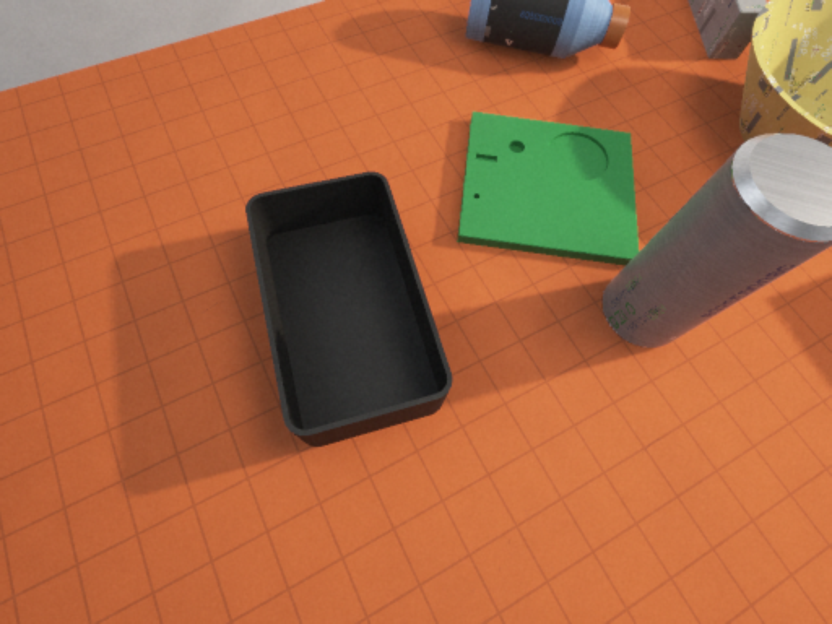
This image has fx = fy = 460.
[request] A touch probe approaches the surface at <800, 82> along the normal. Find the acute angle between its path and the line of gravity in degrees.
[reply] 61
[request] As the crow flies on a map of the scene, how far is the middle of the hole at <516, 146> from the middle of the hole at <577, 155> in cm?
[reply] 4.6
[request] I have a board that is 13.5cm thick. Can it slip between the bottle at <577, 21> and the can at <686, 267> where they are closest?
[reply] yes
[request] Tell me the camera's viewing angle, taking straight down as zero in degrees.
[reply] 23
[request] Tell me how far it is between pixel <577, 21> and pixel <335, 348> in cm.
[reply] 30.4
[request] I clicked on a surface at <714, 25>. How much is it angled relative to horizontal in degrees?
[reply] 90
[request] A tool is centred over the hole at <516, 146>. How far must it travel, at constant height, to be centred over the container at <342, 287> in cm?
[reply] 17.9
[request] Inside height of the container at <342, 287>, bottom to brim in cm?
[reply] 4.1
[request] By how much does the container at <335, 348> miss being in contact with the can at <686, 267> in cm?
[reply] 11.5
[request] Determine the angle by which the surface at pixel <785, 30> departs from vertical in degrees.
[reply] 29
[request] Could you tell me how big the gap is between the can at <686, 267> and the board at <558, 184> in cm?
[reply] 0.7
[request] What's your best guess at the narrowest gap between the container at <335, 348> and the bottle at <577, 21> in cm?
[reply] 17.7
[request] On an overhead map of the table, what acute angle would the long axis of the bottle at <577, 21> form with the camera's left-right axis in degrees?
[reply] 13
